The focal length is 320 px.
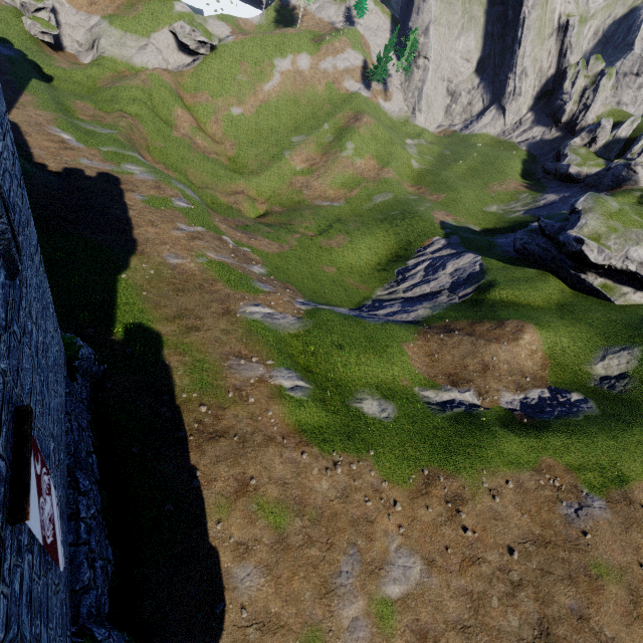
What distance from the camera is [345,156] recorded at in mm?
54938

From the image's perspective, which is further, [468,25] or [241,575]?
[468,25]

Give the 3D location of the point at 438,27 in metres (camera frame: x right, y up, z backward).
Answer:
(23.46, 58.90, -64.44)

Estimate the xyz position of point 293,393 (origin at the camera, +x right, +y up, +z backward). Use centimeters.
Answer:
(-152, -395, -1769)

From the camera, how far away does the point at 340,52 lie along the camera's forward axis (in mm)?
63875

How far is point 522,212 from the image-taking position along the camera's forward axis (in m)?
49.1

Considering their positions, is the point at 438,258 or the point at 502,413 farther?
the point at 438,258

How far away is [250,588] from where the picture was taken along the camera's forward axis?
10.9m

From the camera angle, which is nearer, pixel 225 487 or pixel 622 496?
pixel 225 487

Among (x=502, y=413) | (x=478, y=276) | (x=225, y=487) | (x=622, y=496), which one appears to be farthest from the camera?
(x=478, y=276)

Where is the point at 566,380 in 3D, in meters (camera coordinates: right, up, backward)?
(17.61, -4.23, -23.14)

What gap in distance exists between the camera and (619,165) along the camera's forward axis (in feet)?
144

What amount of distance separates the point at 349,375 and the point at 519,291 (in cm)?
1944

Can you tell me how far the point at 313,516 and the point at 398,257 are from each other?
1355 inches

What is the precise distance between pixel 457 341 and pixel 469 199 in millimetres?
37355

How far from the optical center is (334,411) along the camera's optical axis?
59.8 feet

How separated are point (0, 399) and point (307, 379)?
1609 centimetres

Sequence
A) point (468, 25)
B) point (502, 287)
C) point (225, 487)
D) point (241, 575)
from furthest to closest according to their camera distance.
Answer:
1. point (468, 25)
2. point (502, 287)
3. point (225, 487)
4. point (241, 575)

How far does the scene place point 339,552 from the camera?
12555 millimetres

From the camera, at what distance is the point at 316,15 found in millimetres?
67562

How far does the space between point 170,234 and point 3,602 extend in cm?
2686

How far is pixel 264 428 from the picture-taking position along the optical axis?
15.3 m

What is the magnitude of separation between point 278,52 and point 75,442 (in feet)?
238
